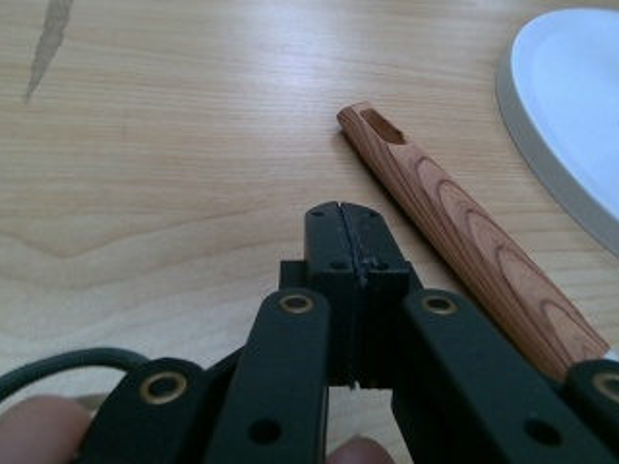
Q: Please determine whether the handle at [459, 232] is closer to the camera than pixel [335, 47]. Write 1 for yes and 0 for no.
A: 1
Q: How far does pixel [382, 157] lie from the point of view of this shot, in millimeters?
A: 156 millimeters
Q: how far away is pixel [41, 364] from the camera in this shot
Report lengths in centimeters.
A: 10.5 centimeters
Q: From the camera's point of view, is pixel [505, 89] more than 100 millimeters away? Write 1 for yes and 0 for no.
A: 1
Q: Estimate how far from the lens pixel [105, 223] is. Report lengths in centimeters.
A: 13.1 centimeters
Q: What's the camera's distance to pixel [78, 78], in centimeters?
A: 16.3 centimeters
